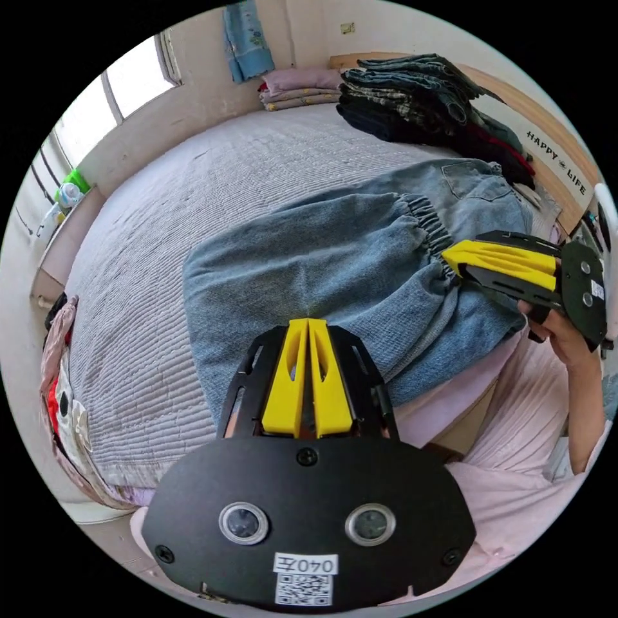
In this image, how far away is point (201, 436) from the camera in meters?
0.14

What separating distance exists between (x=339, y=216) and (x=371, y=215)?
1.49 inches

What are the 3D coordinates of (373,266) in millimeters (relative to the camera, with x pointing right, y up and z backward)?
(57, 46, -160)

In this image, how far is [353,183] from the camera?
0.880 feet

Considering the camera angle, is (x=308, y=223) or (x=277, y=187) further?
(x=277, y=187)

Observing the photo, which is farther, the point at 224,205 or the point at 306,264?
the point at 224,205

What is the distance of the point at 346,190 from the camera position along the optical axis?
212 mm

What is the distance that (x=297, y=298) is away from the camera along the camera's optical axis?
169mm

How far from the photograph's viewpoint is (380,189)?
0.21 meters

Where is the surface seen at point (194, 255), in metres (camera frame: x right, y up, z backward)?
(-0.141, 0.071, -0.182)

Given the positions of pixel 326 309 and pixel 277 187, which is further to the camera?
pixel 277 187

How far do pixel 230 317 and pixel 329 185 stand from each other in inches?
10.73

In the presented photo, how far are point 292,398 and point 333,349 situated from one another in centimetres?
3.6

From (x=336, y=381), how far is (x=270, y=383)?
3.0 centimetres

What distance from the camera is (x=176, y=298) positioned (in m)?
0.21

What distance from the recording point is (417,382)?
0.471 feet

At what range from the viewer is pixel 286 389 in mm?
75

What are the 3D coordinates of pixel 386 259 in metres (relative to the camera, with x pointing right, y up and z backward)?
(0.070, 0.053, -0.160)

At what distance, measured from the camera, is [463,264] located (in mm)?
132

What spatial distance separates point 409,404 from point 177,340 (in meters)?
0.26

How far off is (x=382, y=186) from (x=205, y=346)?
29.8 cm
